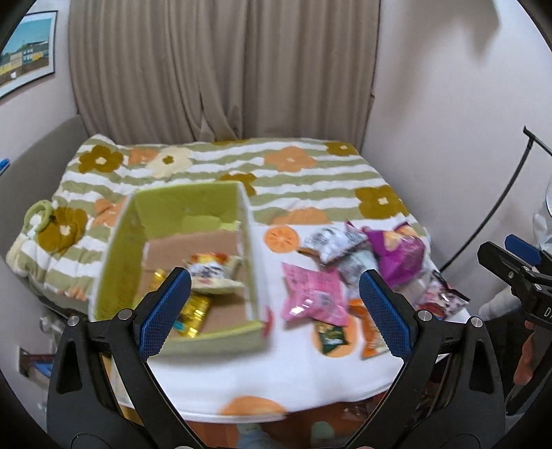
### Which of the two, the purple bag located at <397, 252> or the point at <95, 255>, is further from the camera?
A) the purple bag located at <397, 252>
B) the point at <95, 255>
B)

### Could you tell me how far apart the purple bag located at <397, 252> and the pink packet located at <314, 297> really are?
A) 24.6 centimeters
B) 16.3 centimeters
B)

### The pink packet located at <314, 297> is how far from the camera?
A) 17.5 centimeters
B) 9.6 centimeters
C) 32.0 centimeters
C)

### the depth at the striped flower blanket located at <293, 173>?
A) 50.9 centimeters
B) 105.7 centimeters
B)

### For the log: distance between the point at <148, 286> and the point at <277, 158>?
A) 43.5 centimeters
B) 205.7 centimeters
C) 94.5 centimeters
C)

